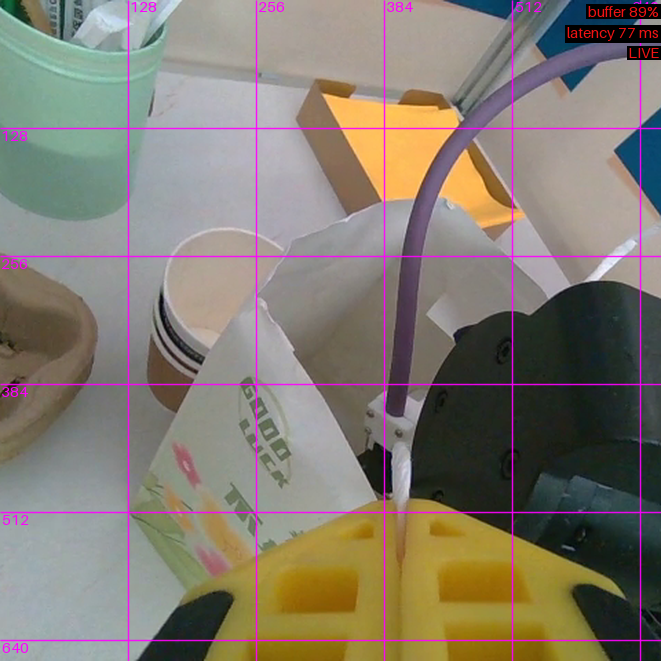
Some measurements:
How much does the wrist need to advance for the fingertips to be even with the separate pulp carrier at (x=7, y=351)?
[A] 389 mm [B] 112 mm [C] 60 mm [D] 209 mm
D
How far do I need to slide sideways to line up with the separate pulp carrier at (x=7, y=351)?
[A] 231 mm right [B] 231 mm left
B
